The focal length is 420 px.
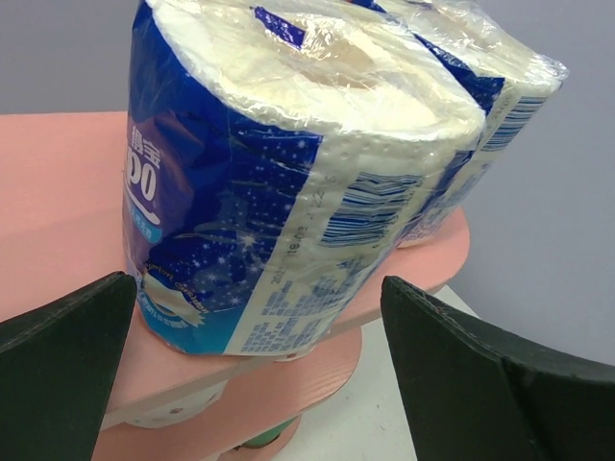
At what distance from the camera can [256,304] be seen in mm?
133

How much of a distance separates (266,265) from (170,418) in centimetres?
21.3

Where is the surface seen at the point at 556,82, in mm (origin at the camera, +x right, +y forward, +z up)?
(110, 195, 66)

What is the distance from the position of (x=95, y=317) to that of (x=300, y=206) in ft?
0.22

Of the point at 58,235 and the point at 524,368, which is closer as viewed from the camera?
the point at 524,368

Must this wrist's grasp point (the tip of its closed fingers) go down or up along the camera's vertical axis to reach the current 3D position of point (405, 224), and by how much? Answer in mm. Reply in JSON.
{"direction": "up", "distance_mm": 21}

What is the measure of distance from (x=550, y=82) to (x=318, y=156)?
0.498ft

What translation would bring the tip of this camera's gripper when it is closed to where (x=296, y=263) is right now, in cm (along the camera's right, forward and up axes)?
(1.6, -2.8, 0.9)

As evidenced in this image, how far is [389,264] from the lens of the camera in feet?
0.79

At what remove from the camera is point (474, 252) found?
0.80 meters

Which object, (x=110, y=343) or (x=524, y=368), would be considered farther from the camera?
(x=110, y=343)

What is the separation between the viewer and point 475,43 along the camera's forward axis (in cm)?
19.1

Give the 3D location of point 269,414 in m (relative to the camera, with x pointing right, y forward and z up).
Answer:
(-0.031, 0.326, -0.146)

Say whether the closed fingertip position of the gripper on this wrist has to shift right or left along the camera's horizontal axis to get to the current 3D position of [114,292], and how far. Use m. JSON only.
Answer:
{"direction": "left", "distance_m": 0.043}

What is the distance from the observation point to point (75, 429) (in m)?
0.10

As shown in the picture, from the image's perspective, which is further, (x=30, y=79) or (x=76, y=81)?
(x=76, y=81)

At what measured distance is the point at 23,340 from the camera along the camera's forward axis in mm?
80

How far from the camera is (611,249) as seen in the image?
25.70 inches

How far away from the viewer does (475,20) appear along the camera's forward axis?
22.1 cm

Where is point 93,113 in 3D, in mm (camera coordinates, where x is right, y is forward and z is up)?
(-129, 240, 71)

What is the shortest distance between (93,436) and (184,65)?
0.10 meters

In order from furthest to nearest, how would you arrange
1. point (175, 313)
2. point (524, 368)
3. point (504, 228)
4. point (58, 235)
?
point (504, 228) > point (58, 235) > point (175, 313) > point (524, 368)

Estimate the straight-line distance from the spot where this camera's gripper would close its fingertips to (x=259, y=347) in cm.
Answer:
2.7

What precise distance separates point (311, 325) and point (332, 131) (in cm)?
8.8

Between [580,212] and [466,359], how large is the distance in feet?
2.30

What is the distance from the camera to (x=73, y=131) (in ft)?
0.74

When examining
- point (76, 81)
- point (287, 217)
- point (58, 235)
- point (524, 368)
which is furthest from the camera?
point (76, 81)
